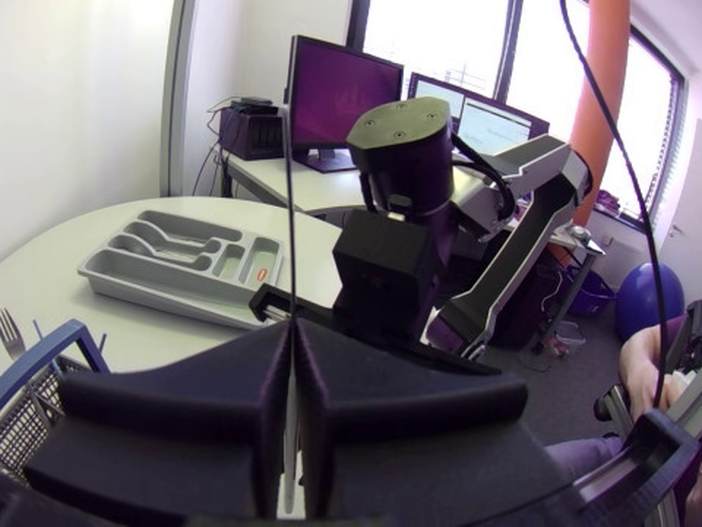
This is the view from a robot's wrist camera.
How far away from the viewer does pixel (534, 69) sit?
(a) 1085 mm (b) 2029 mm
b
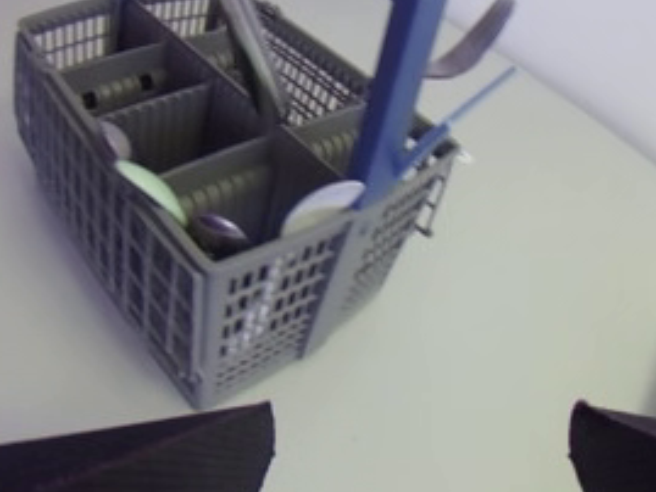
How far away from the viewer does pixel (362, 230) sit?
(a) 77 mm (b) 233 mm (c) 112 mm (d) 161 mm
b
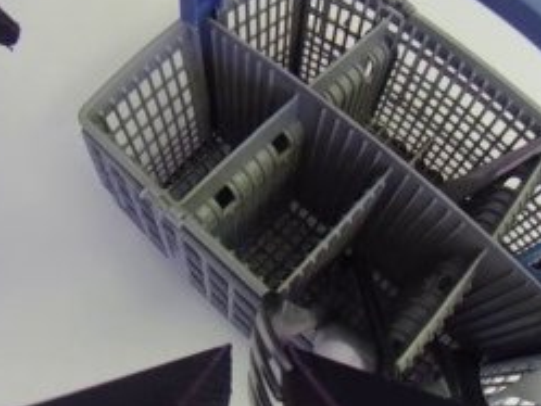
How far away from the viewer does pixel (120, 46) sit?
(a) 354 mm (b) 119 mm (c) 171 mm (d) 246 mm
a
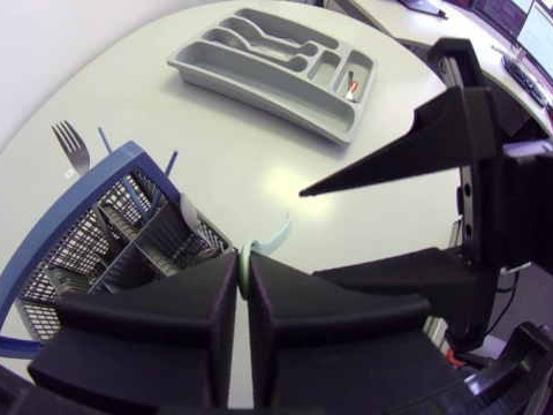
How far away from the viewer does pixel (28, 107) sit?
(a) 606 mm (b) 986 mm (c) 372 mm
c
